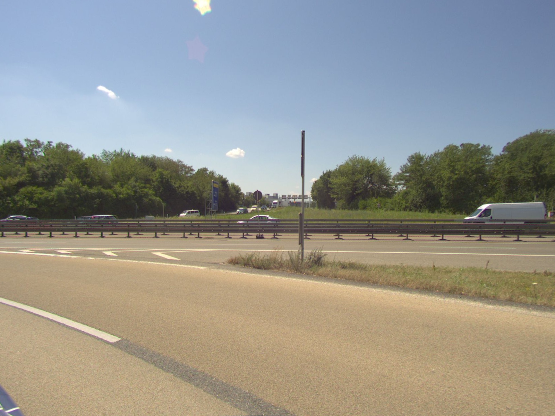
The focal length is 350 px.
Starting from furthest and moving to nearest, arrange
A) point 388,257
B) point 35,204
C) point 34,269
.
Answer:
point 35,204
point 388,257
point 34,269

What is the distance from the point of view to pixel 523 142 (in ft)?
207

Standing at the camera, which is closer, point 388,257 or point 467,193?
point 388,257

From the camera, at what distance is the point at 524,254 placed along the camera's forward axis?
40.3 ft

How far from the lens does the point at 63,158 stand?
2838 inches

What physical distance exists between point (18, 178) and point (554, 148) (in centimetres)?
9383

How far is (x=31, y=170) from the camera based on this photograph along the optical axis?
2628 inches

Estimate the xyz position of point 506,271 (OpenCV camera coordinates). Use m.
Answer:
(5.32, 1.45, 8.34)

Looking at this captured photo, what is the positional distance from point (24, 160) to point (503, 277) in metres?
87.9

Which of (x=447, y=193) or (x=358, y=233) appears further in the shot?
(x=447, y=193)

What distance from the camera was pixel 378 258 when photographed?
10.8 metres

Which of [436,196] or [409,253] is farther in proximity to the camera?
[436,196]

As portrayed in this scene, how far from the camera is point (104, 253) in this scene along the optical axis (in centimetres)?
1171

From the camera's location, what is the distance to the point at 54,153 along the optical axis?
234 feet

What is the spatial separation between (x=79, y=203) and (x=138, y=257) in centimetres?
6762

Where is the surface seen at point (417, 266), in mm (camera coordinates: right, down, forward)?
(3262, 1336, 8315)

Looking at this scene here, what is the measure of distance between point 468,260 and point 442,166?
63.7 metres

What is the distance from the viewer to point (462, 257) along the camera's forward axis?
11138 millimetres

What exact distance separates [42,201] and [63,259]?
216ft

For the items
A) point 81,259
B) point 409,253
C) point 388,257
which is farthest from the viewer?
point 409,253

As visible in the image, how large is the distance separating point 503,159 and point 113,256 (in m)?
69.6

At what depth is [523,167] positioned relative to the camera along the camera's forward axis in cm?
6012

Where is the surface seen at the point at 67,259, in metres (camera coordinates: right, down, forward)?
(-6.34, 1.52, 10.14)
